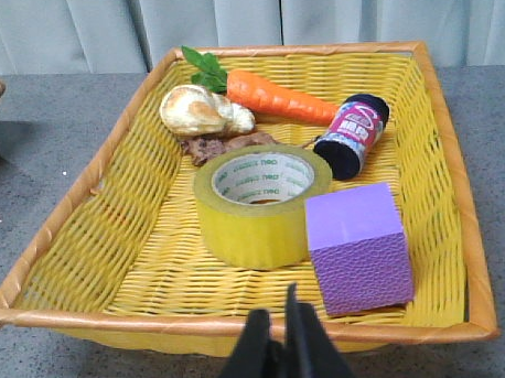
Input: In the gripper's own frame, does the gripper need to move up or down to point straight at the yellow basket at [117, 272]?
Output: down
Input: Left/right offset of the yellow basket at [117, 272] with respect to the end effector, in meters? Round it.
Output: left: 0.12 meters
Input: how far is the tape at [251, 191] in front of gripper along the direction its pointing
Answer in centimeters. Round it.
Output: 35 centimeters
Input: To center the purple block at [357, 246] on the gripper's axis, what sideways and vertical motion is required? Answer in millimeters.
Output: right: 48 millimeters / down: 72 millimeters
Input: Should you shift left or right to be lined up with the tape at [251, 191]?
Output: left
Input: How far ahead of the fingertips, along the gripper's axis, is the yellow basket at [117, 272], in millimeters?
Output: 266 millimeters
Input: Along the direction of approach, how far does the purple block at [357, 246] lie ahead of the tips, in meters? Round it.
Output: 0.20 meters
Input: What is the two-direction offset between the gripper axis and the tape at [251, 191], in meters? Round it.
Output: left: 0.02 meters / down: 0.09 meters
